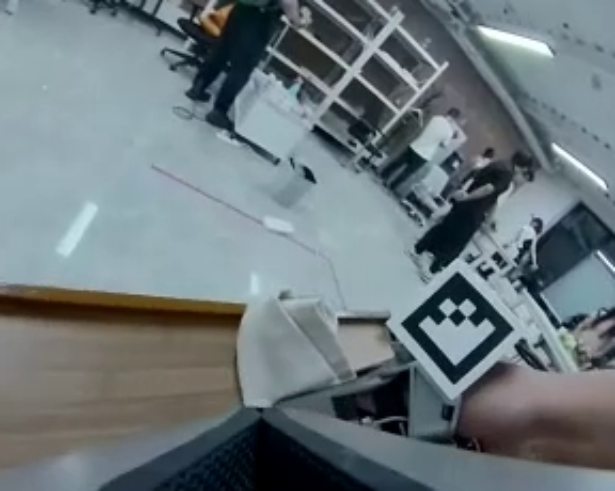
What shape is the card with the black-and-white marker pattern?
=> Square, tilted like a diamond
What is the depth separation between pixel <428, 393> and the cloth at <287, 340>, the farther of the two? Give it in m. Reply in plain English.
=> 0.08 metres behind.
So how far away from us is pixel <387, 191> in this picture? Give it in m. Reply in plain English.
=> Its depth is about 5.06 metres.
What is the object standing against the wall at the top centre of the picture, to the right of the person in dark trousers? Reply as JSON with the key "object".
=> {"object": "shelving unit"}
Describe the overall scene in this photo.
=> The tilted view shows a busy indoor workspace with a pale, shiny floor, where several people stand near tables and equipment. A wooden surface with a folded off-white fabric item is in the foreground, near a black-and-white marker. Strip lights shine from the ceiling, and a red line runs across the floor.
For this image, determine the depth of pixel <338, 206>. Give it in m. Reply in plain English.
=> I'd estimate 3.00 metres.
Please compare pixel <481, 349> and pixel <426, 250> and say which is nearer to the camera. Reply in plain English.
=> Should be pixel <481, 349>.
